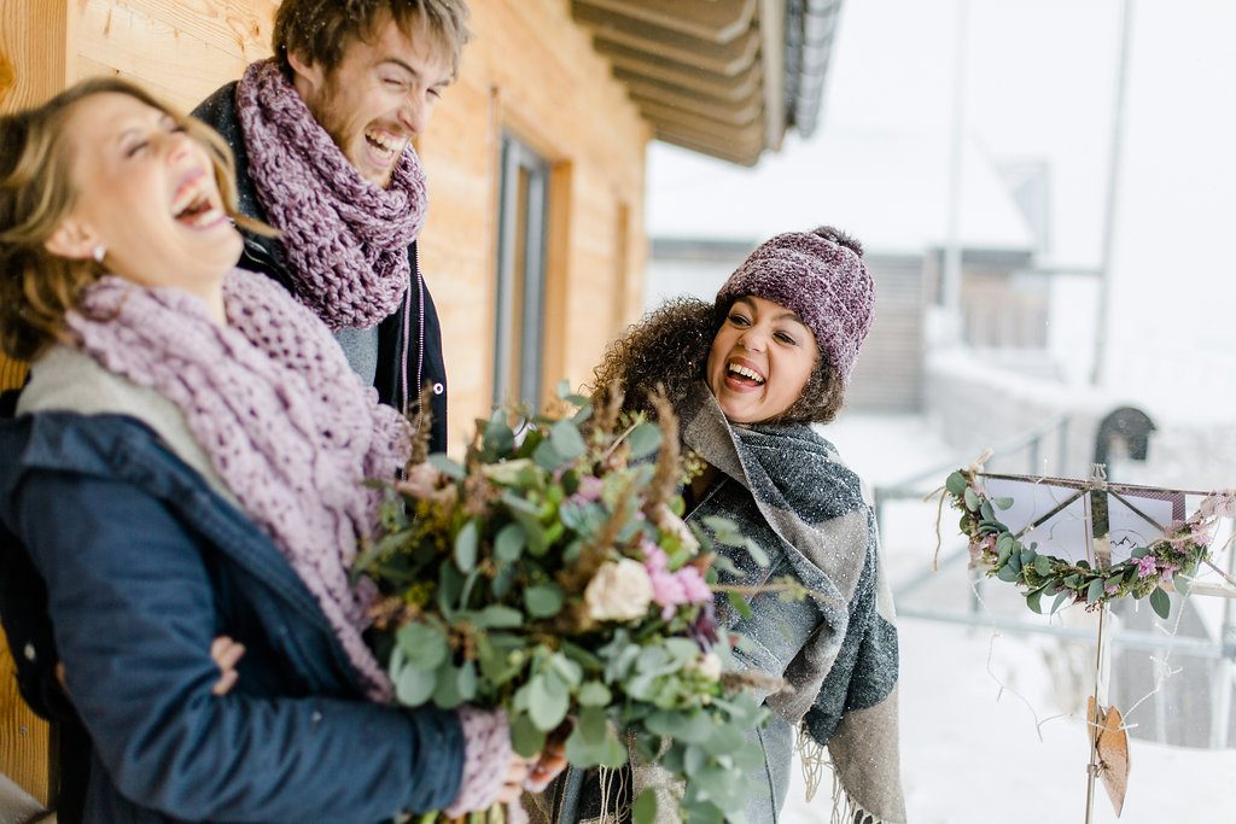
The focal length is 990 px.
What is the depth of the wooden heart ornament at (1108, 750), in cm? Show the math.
Endpoints: (1098, 702), (1117, 817)
Physical size: about 19.7 cm
Size in the image = sqrt((1117 - 1098)^2 + (817 - 702)^2) = 117 px
Distance = focal length * physical size / size in the image = 990 * 19.7 / 117 = 166.7 cm
